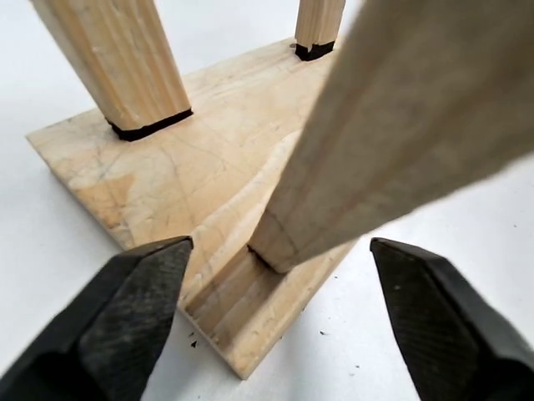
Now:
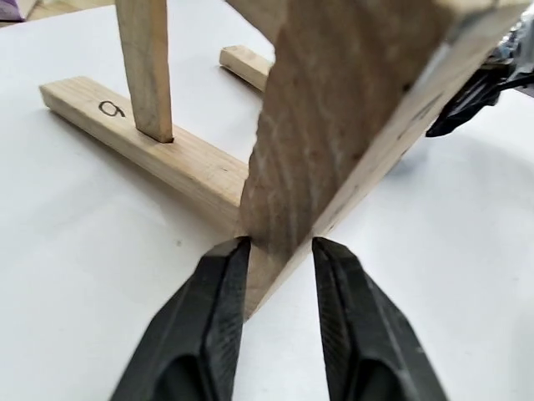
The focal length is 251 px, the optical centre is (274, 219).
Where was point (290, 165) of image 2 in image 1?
moved
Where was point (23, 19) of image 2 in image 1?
out of view
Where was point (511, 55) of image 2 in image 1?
out of view
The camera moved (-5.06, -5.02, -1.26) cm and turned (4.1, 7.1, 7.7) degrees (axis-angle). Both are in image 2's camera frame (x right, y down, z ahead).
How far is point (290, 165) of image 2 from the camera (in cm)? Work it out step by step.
Same point in image 1: it moved, so can't triangulate
Depth ≈ 7.1 cm
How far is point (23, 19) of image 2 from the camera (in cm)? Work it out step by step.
Same point in image 1: out of view, so can't triangulate
Depth ≈ 30.5 cm
